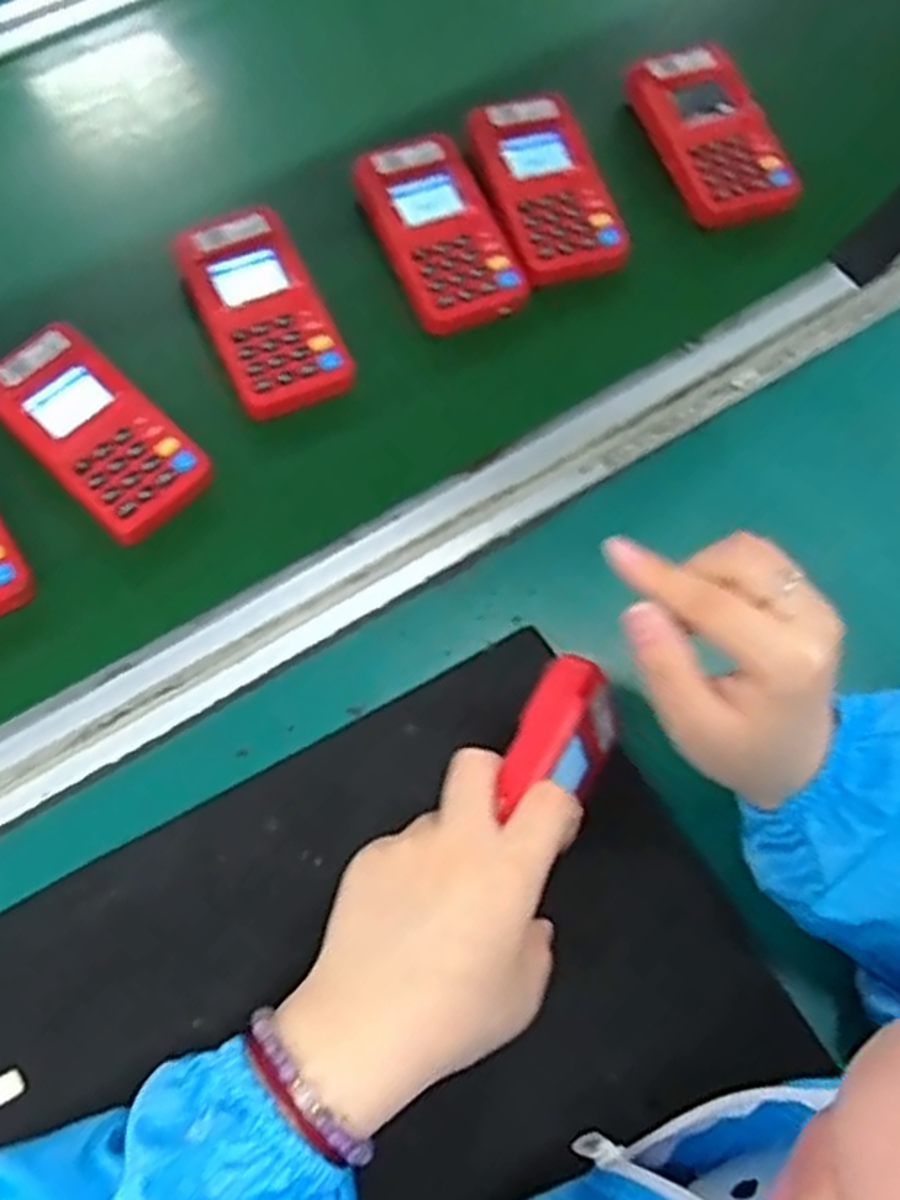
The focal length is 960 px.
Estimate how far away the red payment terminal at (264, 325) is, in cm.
53.6
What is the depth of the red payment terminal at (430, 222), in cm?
55.9
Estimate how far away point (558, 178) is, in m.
0.558
